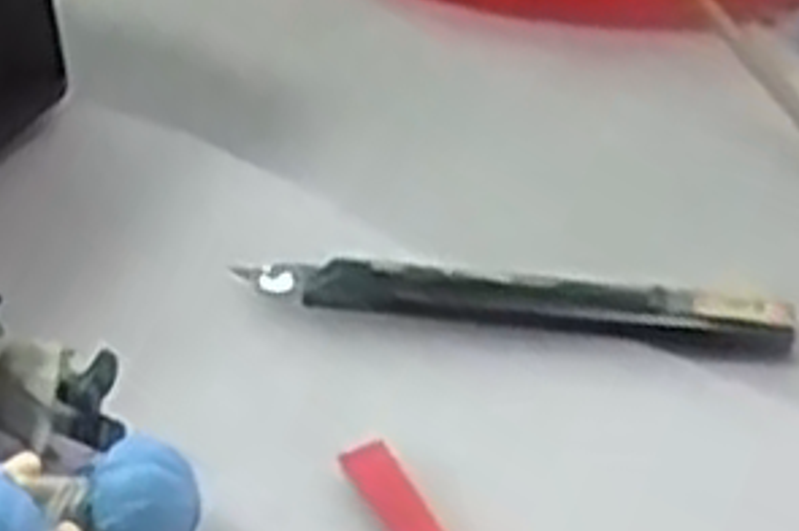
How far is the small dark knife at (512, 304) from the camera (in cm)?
45.0
